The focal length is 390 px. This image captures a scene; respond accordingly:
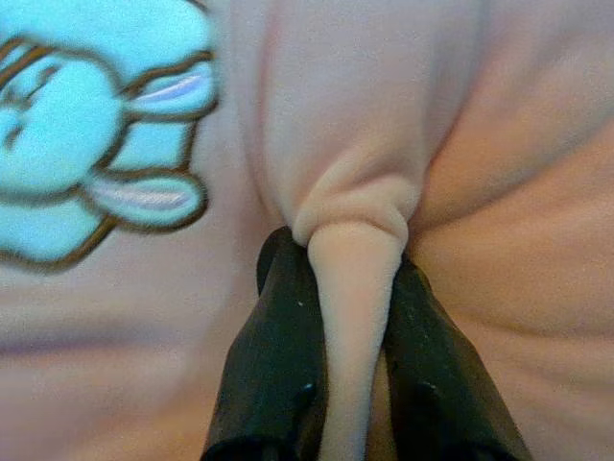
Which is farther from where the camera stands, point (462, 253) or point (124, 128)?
point (124, 128)

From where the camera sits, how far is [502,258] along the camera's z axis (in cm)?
8.2

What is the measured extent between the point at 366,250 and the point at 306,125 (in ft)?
0.096

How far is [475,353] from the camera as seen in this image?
2.55 inches

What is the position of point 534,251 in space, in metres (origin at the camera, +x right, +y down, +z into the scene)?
(0.047, 0.004, 0.081)

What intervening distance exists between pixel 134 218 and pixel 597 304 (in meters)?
0.104

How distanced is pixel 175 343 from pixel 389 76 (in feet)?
0.246

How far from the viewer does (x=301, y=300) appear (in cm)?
6.7

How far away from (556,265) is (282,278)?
0.055 m

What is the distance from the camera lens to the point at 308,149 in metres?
0.082

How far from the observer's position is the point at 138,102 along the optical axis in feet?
0.364

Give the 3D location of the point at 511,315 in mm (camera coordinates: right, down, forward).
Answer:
(41, 17, 78)

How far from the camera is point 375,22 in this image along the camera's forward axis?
8.1 cm

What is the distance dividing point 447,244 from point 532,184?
0.022m

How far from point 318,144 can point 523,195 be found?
46mm

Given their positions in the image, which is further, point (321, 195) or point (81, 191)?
point (81, 191)

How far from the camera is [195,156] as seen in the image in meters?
0.106

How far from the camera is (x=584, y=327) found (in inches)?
2.91

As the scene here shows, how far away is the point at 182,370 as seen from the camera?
0.089m

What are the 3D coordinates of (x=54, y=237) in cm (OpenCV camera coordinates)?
(-6.4, 0.2, 10.1)

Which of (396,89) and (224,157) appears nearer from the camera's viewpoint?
(396,89)
